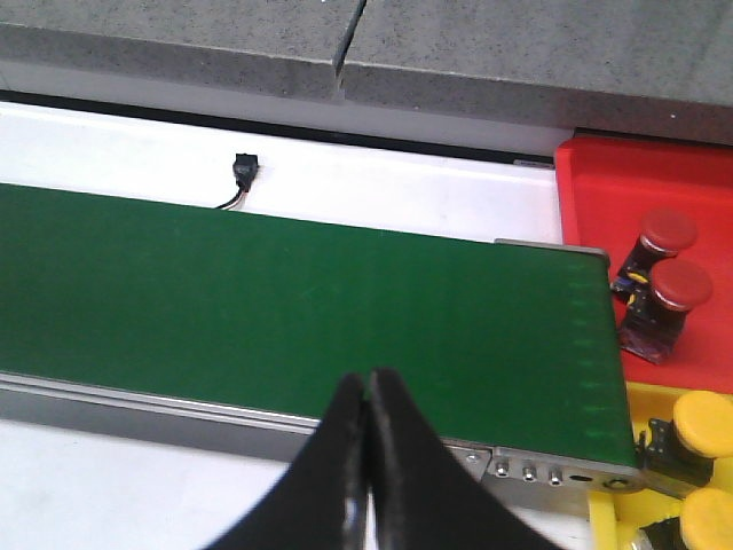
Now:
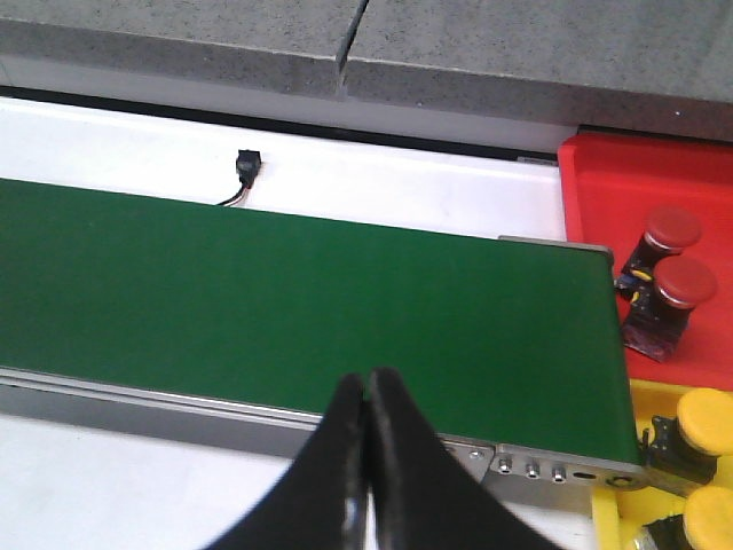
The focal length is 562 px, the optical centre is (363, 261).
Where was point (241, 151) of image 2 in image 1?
[238, 155]
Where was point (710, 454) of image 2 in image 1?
[707, 456]
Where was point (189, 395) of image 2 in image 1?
[186, 399]
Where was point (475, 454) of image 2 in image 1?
[472, 457]
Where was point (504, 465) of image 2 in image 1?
[501, 468]
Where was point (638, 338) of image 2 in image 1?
[634, 341]
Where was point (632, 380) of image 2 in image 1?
[629, 383]
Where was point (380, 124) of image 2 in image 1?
[377, 127]
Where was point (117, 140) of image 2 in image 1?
[114, 144]
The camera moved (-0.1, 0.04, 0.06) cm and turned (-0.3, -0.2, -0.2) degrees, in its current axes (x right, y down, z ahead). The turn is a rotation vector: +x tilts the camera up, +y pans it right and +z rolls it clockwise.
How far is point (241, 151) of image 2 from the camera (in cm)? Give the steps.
Same point in image 1: (238, 155)
Lens distortion: small
With the camera's turn undone = (238, 155) rotated by (0.3, 0.2, 0.2) degrees = (240, 152)
Disparity in x = 240 - 241 = -1 px, too small to triangulate
Estimated depth ≈ 53.4 cm
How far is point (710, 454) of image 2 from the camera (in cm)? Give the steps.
Same point in image 1: (707, 456)
Lens distortion: small
With the camera's turn undone = (707, 456) rotated by (0.3, 0.2, 0.2) degrees = (708, 454)
Disparity in x = 708 - 710 = -2 px, too small to triangulate
Estimated depth ≈ 29.9 cm
